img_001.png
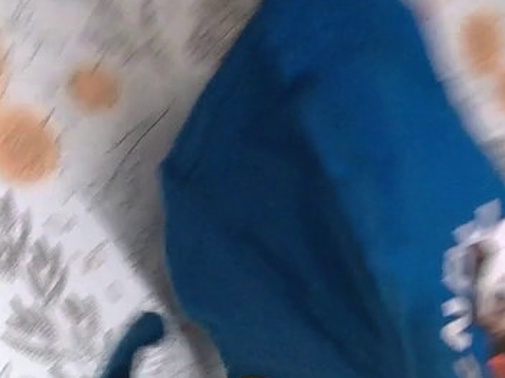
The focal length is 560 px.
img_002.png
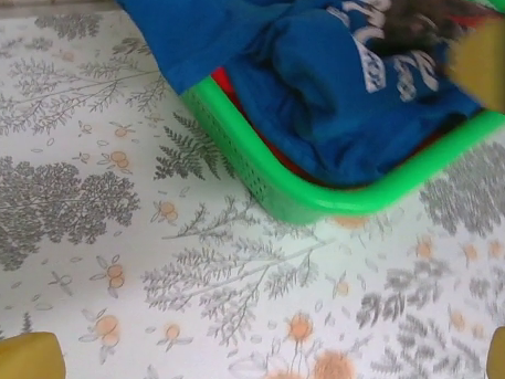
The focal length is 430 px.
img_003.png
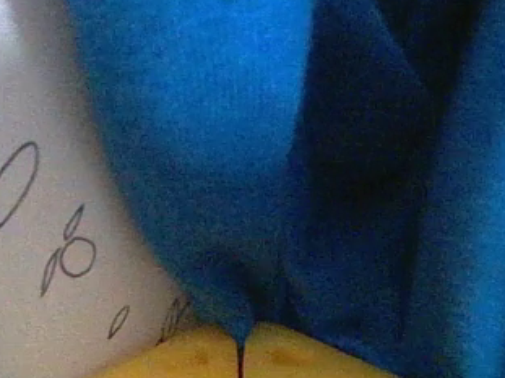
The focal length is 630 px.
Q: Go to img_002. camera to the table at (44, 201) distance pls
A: 0.317 m.
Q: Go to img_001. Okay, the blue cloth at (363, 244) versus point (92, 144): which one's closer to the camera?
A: Point (92, 144).
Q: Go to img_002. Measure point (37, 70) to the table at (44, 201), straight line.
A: 0.131 m.
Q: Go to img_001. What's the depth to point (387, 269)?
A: 0.296 m.
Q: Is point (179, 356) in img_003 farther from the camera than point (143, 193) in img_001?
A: No.
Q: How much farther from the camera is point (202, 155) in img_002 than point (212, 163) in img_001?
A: 0.113 m.
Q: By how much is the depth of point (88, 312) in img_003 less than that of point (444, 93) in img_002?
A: 0.234 m.
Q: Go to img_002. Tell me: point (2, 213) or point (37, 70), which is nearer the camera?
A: Point (2, 213).
